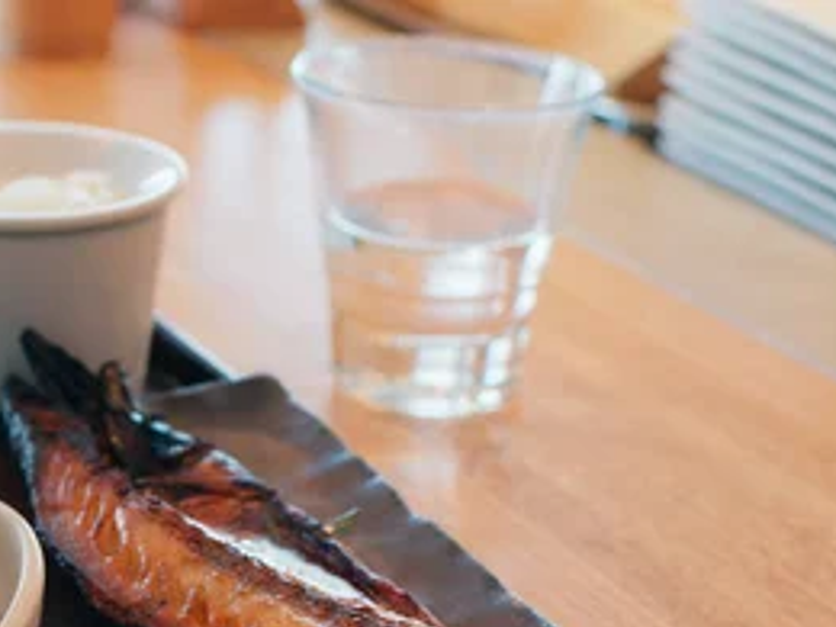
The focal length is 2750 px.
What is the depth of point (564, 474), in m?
0.78
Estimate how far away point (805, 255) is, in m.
0.97
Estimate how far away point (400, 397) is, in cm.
82.6
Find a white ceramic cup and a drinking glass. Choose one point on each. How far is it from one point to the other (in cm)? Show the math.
White ceramic cup: pixel (17, 255), depth ≈ 74.9 cm
Drinking glass: pixel (438, 207), depth ≈ 81.3 cm
Gap in the image plane ≈ 12.5 cm
Depth gap = 81.3 - 74.9 = 6.4 cm
Distance = √(gap in the image plane² + depth gap²) = √(12.5² + 6.4²) = 14.0 cm
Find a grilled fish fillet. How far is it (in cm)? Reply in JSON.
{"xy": [297, 606], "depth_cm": 62.7}
